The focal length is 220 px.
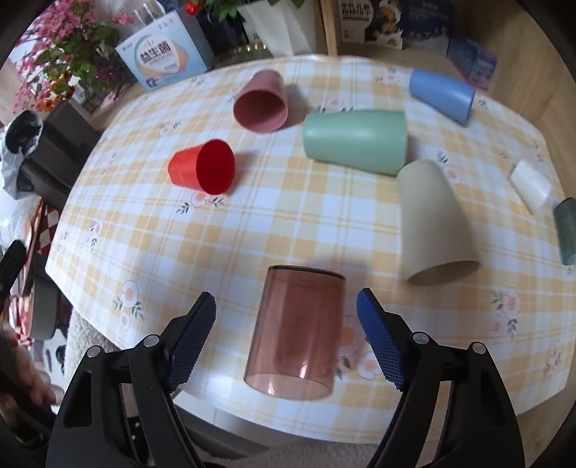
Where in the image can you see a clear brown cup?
(297, 331)

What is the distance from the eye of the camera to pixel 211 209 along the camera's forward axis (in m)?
0.26

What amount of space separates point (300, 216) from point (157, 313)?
203mm

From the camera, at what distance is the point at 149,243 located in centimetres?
26.2

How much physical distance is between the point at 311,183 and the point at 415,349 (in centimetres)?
20.8

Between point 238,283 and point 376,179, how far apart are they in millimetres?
189

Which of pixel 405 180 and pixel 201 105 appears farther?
pixel 201 105

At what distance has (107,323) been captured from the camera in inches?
9.22

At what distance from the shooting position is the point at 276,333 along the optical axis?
13.3 cm

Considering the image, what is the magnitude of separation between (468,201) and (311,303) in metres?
0.23

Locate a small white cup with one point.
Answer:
(533, 185)

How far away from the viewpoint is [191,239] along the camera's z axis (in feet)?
0.82

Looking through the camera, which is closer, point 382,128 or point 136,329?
point 382,128

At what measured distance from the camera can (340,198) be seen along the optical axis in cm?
23.1

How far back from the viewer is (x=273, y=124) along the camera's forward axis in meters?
0.28

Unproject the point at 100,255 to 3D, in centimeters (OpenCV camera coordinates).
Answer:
(-31.0, 2.8, 28.0)

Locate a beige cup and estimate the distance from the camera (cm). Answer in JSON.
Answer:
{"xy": [434, 223], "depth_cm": 14.3}

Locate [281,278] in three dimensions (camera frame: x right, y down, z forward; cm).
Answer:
(-0.2, 2.6, 14.8)

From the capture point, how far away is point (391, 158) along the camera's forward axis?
0.19m

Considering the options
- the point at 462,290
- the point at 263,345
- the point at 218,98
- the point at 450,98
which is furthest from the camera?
the point at 218,98

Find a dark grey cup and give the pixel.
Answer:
[567,232]
